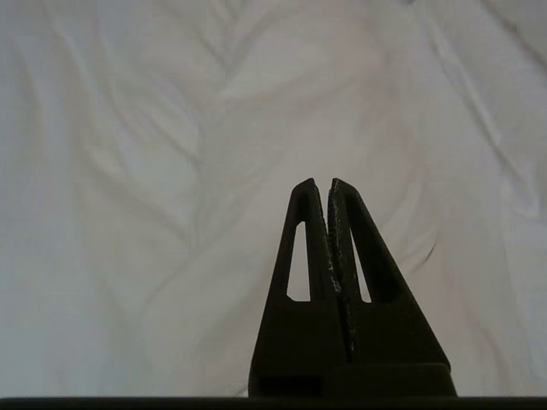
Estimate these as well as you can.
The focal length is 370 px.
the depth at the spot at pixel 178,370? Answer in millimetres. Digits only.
244

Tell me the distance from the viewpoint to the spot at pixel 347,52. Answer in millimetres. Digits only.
470

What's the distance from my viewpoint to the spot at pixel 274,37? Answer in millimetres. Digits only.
473

